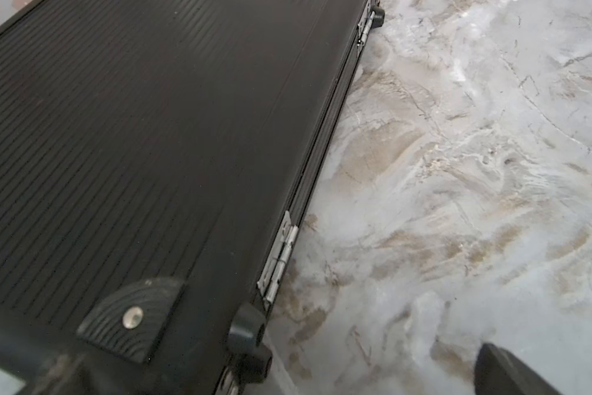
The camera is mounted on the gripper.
Does the flat black case at (x=93, y=121) sit on the left-hand side of the gripper in this picture? Answer yes or no.
Answer: Yes.
wrist view, fingers at the flat black case at (x=93, y=121), up or down?
Answer: Up.
Question for the scene: gripper goes 0.22 m ahead in its facing direction — is the flat black case at (x=93, y=121) still beyond it? Answer yes or no.
Answer: No.
